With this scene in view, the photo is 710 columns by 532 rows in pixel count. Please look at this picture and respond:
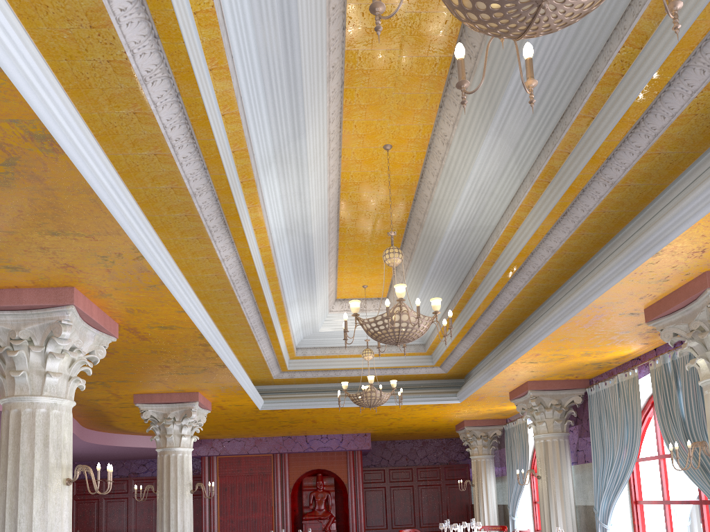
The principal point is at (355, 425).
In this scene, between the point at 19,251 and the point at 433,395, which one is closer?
the point at 19,251

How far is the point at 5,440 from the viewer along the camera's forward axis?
16.7 feet

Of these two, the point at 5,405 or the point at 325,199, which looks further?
the point at 325,199

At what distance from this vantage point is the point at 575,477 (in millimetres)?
10790

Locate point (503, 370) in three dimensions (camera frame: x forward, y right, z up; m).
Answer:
(9.05, 2.26, 0.83)

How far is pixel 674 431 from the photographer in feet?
24.4

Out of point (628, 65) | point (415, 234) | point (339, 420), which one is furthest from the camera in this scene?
point (339, 420)

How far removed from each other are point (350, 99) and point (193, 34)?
2217 millimetres

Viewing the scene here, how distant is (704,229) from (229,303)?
4952 mm

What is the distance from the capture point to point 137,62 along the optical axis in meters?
3.28

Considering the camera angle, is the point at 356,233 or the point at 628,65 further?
the point at 356,233

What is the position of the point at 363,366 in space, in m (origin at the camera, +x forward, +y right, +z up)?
(11.34, 0.17, 1.12)

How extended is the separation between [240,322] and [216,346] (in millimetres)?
939

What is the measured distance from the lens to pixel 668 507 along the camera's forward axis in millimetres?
8742

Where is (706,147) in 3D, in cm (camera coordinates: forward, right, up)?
(431, 255, 202)

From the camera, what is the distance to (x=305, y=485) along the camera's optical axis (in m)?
17.0

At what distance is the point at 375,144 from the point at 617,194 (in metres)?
2.43

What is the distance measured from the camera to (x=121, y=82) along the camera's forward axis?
340cm

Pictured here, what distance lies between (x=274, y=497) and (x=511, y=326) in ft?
32.1

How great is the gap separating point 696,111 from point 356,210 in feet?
13.6

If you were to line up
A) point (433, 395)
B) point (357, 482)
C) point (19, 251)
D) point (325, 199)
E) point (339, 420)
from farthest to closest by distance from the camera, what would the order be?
point (357, 482), point (339, 420), point (433, 395), point (325, 199), point (19, 251)

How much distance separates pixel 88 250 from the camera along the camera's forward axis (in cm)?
429

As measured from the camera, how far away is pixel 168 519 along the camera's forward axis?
380 inches
